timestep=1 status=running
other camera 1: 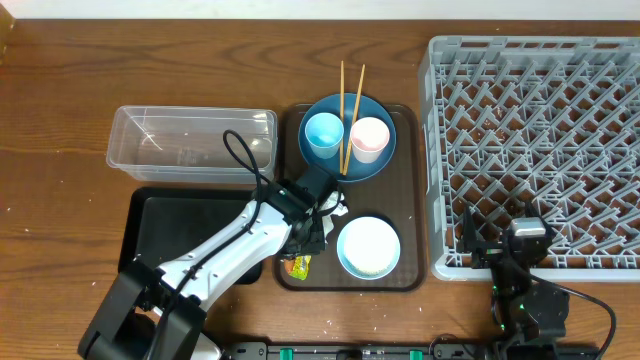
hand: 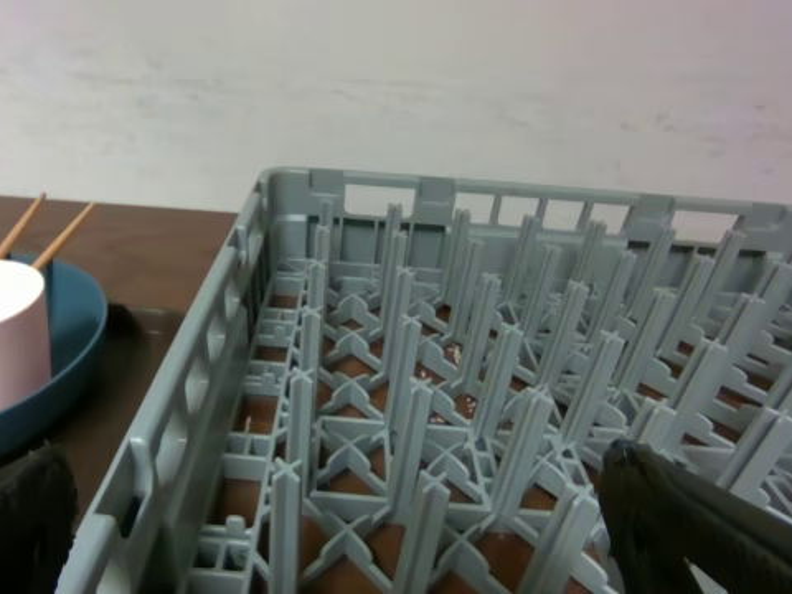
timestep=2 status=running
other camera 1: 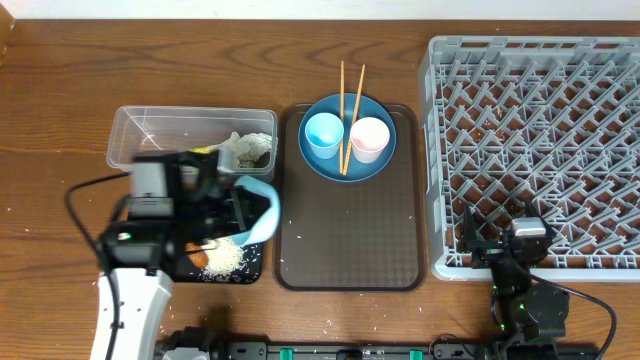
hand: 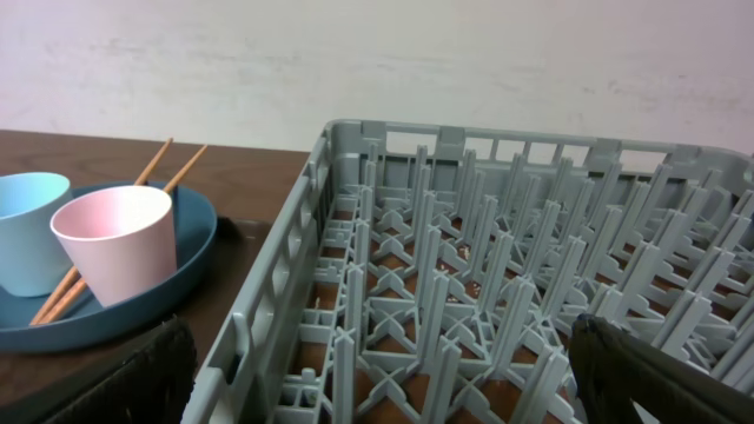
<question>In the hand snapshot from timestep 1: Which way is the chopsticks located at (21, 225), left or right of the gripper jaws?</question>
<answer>Should be left.</answer>
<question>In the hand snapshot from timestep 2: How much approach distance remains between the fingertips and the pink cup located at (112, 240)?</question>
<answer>Approximately 14.9 cm.</answer>
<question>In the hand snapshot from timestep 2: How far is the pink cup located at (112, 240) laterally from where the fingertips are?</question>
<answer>Probably 17.5 cm left.</answer>
